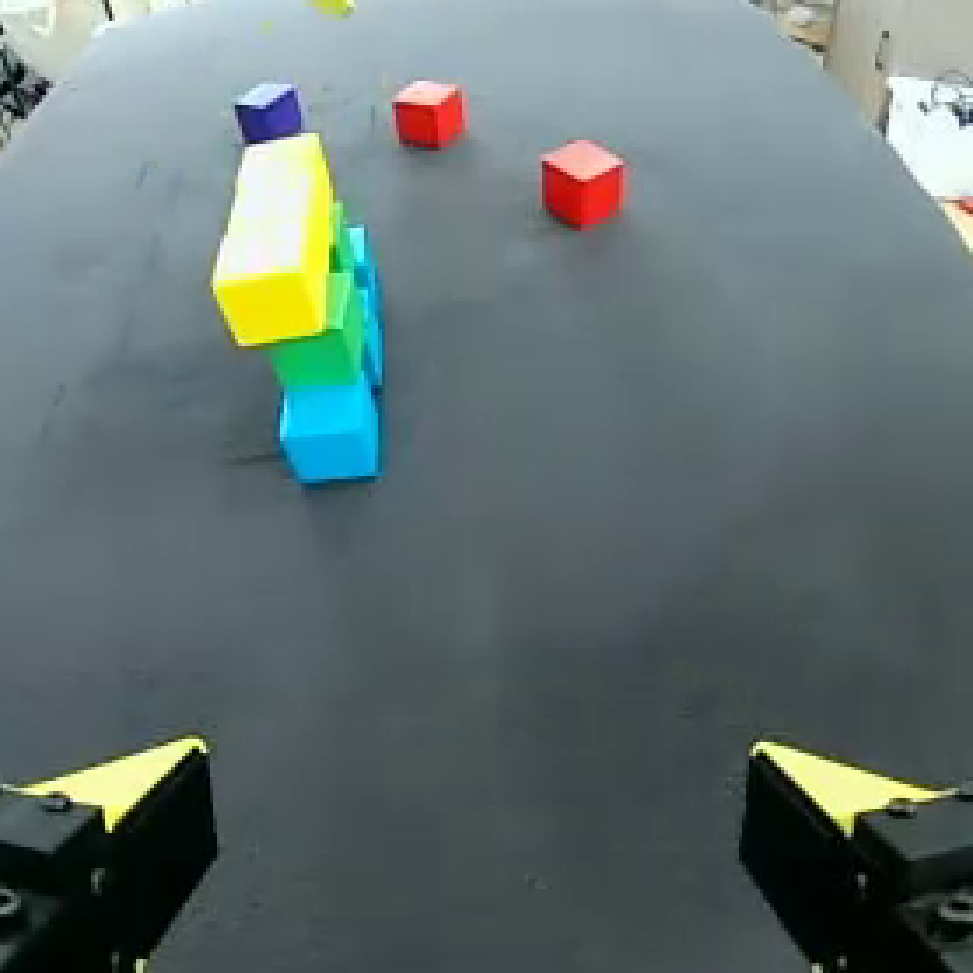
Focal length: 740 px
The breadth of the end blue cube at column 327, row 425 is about 3.6cm.
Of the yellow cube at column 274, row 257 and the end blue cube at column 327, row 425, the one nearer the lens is the yellow cube.
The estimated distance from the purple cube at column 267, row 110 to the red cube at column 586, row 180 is 22.2cm.
